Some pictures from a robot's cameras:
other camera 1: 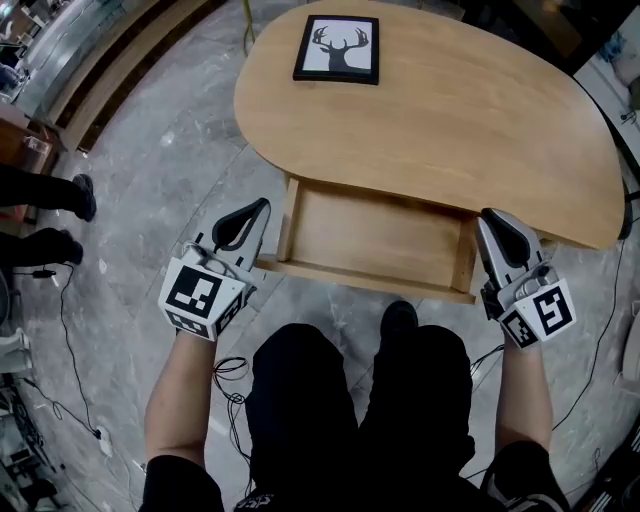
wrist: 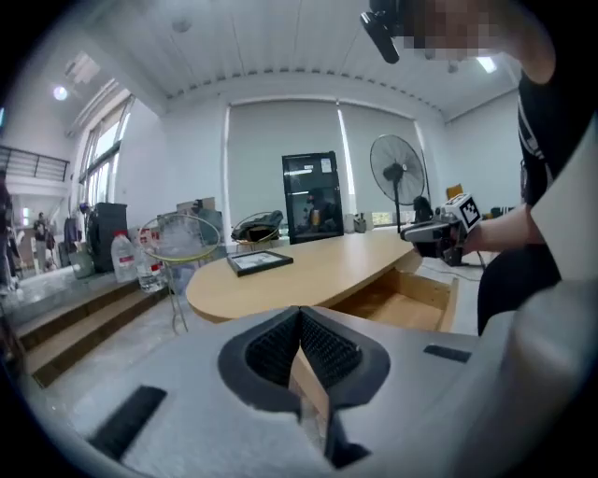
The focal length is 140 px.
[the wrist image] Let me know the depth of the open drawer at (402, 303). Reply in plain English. 0.29 metres from the camera.
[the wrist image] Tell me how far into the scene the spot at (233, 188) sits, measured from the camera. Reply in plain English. It's about 1.78 metres away.
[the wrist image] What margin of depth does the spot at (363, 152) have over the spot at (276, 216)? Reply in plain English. Around 0.43 metres, I think.
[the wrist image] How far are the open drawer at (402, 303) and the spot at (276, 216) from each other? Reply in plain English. That's roughly 1.37 metres.
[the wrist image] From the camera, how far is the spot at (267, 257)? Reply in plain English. Estimated at 0.44 metres.
